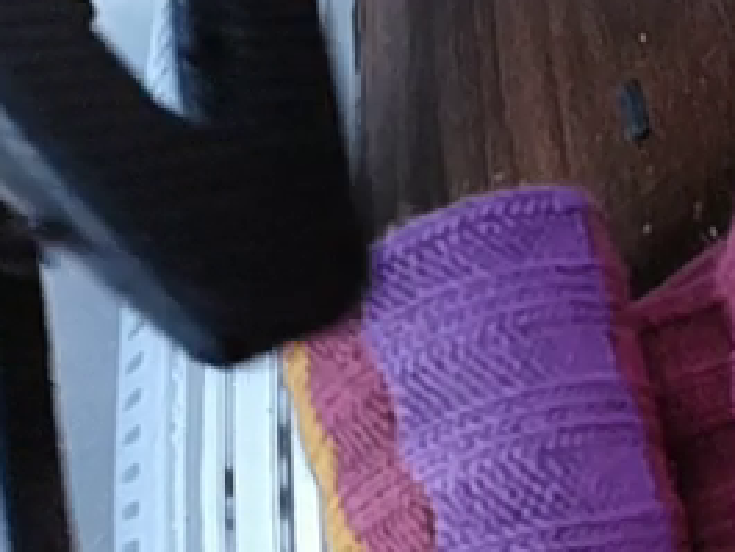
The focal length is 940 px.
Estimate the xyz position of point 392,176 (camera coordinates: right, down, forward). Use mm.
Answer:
(4, -18, 170)

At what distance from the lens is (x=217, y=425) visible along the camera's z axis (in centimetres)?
21.9

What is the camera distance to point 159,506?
0.242 metres

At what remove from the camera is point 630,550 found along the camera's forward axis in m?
0.075

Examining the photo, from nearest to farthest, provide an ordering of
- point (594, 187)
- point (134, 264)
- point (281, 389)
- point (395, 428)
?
point (134, 264)
point (395, 428)
point (594, 187)
point (281, 389)

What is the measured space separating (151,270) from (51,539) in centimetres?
9.2

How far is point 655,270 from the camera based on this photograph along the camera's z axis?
11.0 centimetres

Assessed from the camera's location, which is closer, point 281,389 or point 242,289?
point 242,289

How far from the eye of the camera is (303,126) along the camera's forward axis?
0.213 feet

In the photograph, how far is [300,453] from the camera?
0.183 meters

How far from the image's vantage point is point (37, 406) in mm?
142

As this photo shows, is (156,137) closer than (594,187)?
Yes

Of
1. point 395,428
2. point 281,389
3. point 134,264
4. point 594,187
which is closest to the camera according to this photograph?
point 134,264

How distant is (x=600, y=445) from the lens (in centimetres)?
7.8

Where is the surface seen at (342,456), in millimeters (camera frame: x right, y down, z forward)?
(-3, 17, 90)

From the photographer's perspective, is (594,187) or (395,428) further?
(594,187)

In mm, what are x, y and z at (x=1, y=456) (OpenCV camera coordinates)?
(-56, 27, 135)

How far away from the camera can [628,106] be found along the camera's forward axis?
11.8 centimetres

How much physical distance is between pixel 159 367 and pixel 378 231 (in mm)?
110

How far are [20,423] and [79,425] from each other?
0.199 m

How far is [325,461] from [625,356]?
0.031m

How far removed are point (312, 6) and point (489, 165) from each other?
0.254 feet

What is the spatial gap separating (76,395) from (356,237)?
296 mm
